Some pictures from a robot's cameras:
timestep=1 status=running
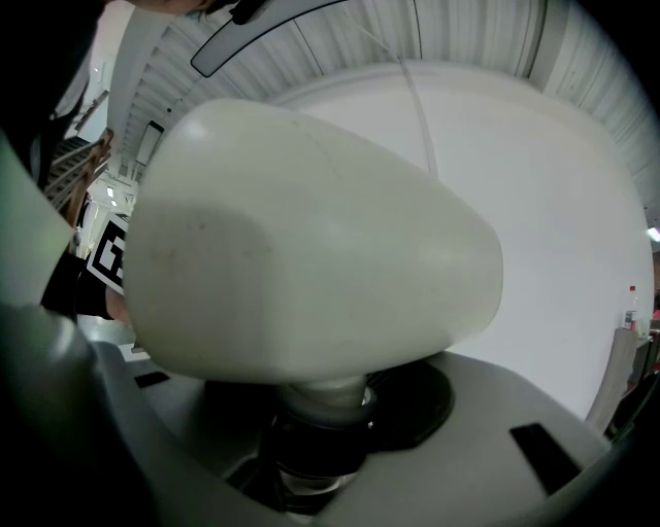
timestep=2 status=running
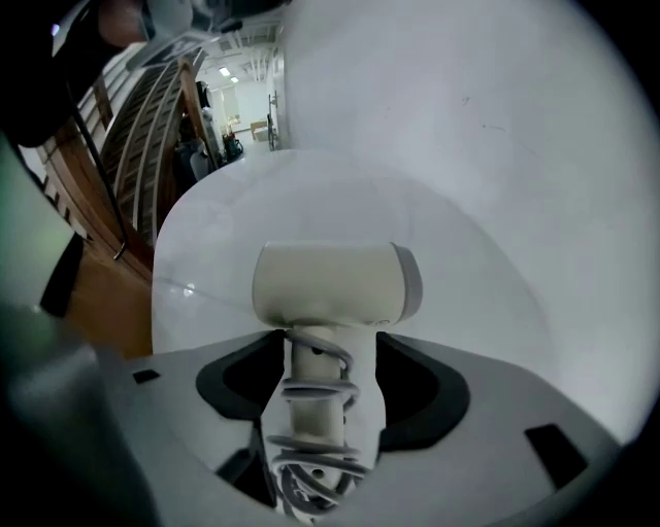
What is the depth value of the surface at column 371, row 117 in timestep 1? Its depth is about 497 mm.
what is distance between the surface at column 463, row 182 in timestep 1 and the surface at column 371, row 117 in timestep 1 My estimate is 448 mm.
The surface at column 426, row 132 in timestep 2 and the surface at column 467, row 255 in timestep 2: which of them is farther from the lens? The surface at column 426, row 132 in timestep 2 is deeper.
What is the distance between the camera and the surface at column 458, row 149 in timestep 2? About 230 mm.
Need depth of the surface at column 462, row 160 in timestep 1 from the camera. Depth: 356 mm.
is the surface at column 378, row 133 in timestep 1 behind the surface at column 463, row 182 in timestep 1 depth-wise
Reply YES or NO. YES
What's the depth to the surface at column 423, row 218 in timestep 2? The surface at column 423, row 218 in timestep 2 sits about 277 mm away.
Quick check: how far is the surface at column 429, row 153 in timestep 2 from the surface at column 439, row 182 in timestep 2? It comes to 80 mm.
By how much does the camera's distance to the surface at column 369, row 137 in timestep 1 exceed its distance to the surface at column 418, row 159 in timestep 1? It's 75 mm deeper.
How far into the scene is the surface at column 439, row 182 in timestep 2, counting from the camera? Roughly 299 mm.
